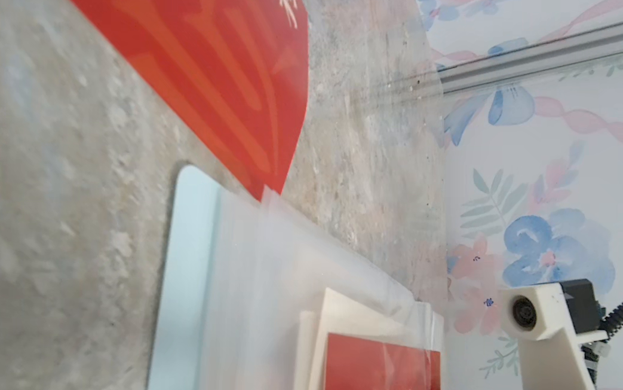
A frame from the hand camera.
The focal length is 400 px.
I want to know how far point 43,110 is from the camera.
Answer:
The depth is 7 centimeters.
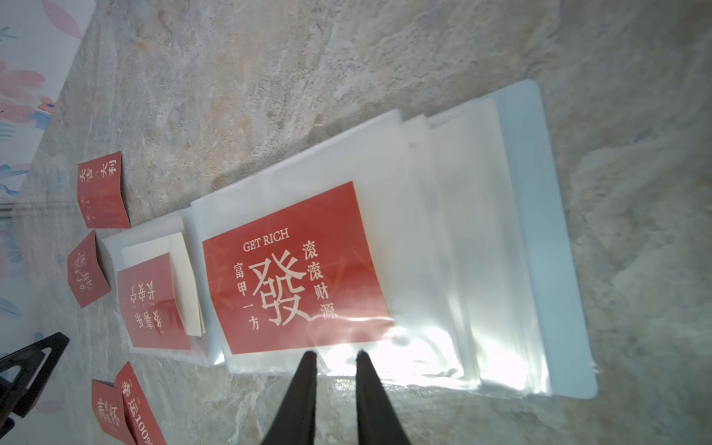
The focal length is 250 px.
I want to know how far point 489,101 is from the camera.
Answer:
The depth is 13 centimeters.
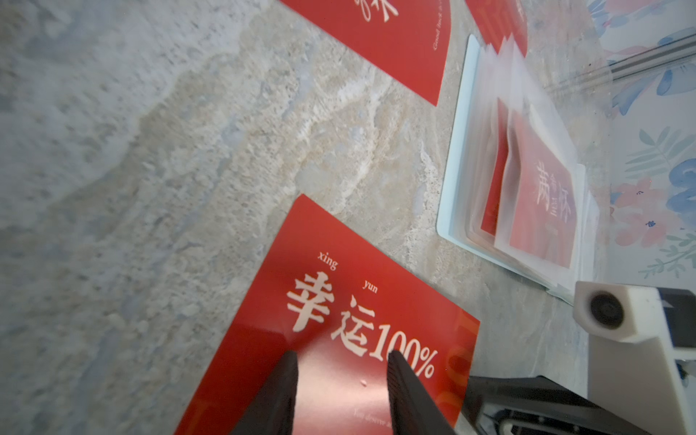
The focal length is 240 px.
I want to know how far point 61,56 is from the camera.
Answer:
The depth is 6 centimeters.
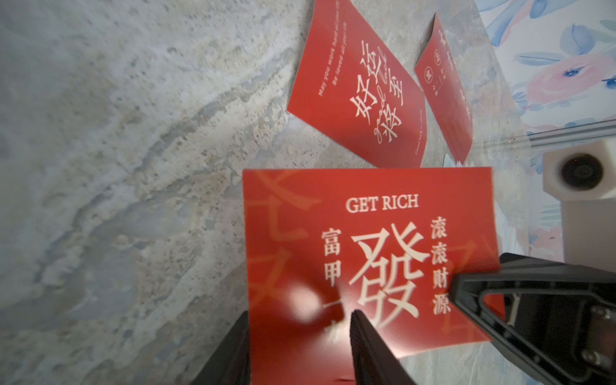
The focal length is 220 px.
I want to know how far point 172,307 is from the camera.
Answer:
The depth is 8 centimeters.
